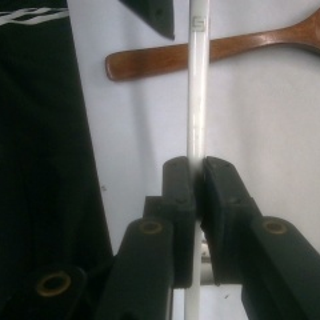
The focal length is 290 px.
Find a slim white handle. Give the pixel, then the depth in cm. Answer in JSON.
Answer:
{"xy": [195, 87], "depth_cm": 8.3}

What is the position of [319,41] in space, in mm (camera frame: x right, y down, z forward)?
(88, -66, 156)

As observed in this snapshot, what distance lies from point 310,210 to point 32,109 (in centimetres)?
19.6

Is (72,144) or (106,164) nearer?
(106,164)

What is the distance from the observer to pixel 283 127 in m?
0.17

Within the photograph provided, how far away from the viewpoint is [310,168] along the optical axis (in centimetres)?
16.6

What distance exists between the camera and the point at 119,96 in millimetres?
168

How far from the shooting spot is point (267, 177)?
166mm

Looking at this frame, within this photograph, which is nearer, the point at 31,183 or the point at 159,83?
the point at 159,83

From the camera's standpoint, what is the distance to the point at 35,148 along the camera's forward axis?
0.703 ft

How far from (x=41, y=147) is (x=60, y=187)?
0.03 meters

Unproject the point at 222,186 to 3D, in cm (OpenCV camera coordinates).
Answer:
(1.7, 0.7, 7.8)

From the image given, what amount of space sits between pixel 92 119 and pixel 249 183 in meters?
0.10

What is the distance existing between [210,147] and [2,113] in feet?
0.48

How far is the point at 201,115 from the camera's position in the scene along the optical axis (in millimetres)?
85

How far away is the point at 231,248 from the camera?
0.07 m

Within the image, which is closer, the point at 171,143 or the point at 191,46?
the point at 191,46

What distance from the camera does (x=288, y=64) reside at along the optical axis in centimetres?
16.8
